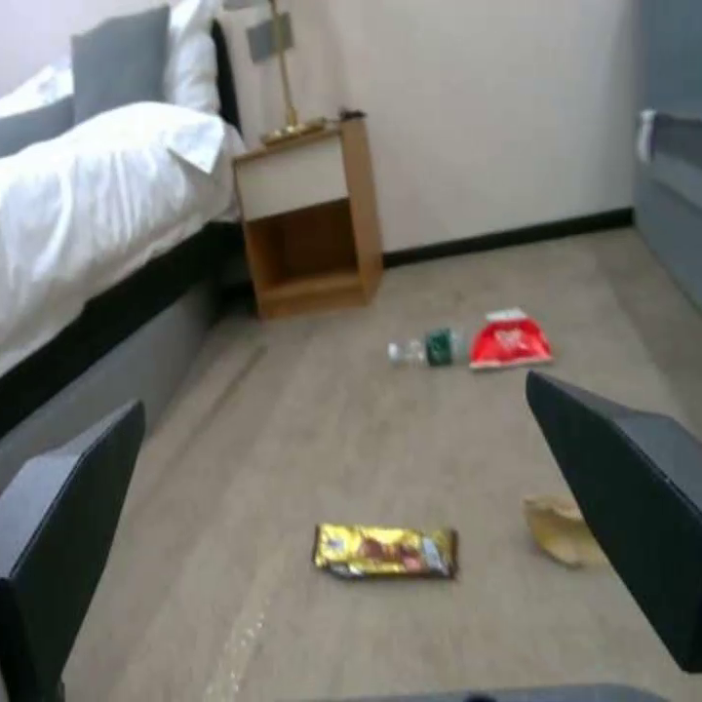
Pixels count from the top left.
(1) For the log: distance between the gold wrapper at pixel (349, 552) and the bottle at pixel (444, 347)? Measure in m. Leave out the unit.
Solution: 0.524
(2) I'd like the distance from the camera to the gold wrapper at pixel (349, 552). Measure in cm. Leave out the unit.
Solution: 69.3
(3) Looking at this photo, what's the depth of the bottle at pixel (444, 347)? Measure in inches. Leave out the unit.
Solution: 43.0
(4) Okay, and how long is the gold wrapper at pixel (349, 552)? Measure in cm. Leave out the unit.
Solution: 20.0
